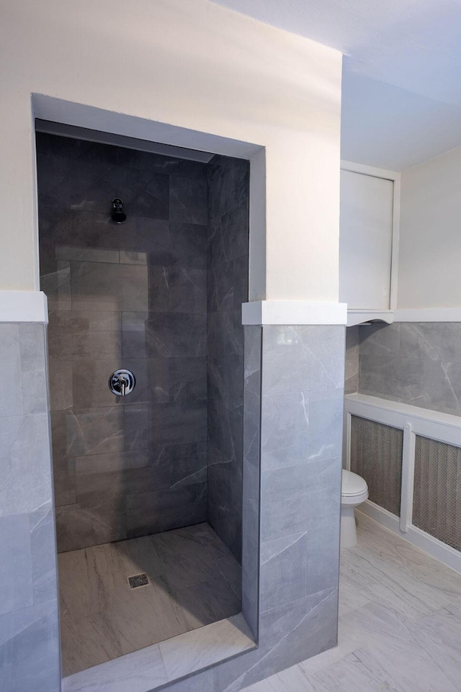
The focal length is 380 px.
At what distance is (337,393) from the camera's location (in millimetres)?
1572

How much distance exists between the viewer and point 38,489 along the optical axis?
1.12m

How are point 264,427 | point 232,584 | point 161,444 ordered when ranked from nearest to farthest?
point 264,427
point 232,584
point 161,444

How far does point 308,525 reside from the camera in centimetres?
153

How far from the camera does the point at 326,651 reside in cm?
161

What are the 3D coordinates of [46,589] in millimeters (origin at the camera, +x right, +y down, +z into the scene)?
(-556, 737, 1131)

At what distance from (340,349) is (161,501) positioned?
1582 mm

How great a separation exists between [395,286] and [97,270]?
195cm

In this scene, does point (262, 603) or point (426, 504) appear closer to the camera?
point (262, 603)

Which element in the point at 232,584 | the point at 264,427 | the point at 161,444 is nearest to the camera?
the point at 264,427

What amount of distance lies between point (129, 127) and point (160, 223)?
106cm

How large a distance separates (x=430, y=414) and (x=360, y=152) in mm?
1639

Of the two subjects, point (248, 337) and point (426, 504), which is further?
point (426, 504)

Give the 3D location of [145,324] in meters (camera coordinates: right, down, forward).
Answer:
(-0.52, -0.13, 2.31)

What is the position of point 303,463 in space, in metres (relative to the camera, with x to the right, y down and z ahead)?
(0.29, 0.47, 1.51)

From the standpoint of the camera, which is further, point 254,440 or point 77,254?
point 77,254

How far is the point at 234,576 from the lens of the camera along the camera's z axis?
2009 mm

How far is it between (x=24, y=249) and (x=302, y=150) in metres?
1.05

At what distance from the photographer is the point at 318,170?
4.84 feet

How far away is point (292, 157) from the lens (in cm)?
143

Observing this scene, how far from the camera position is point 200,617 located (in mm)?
1731

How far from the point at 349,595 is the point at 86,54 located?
2.52m

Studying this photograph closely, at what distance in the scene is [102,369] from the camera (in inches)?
87.0
